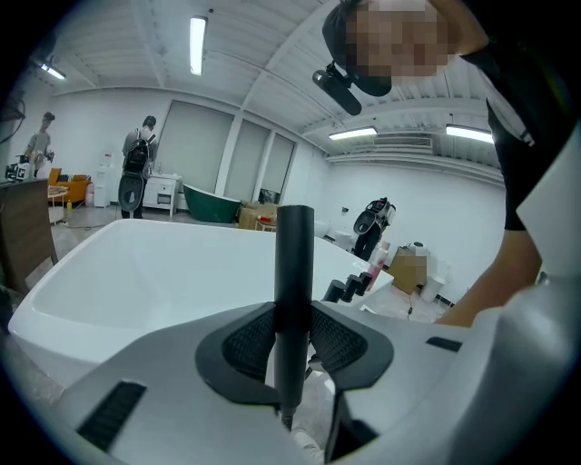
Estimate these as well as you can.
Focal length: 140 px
> farther from camera: the spot at pixel (x=275, y=174) or the spot at pixel (x=352, y=123)?
the spot at pixel (x=275, y=174)
> the spot at pixel (x=311, y=143) vs the spot at pixel (x=183, y=144), which is further away
the spot at pixel (x=311, y=143)
> How far away from the viewer does the spot at pixel (x=309, y=201) sit? (in centimetres) Say it as you would aloud.
four hundred fifty-six centimetres
> So how far is the spot at pixel (x=311, y=143) from the spot at pixel (x=338, y=220)? (in centimetres) Say it as you would aloud.
two hundred fifty centimetres
